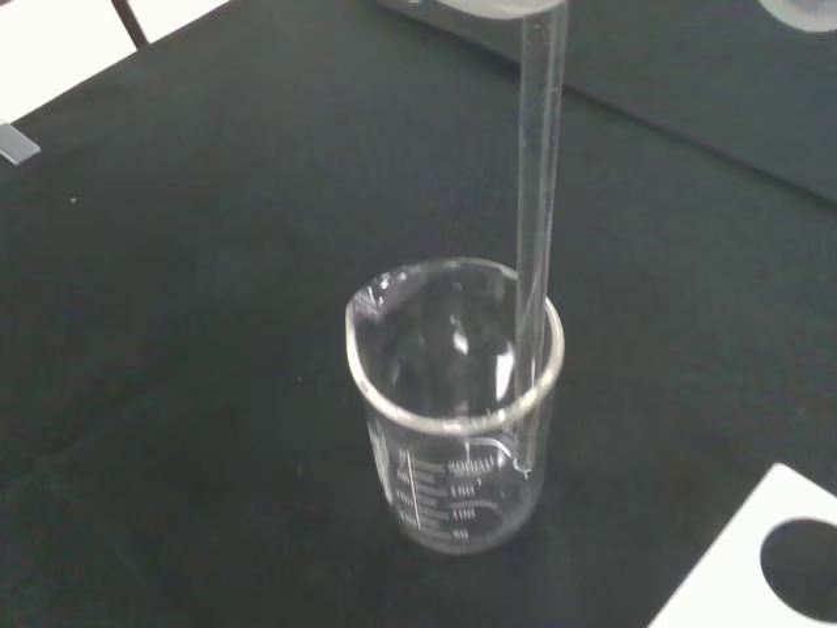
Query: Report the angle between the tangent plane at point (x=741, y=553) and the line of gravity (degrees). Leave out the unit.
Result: 81
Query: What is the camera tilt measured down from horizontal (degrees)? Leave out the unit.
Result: 50
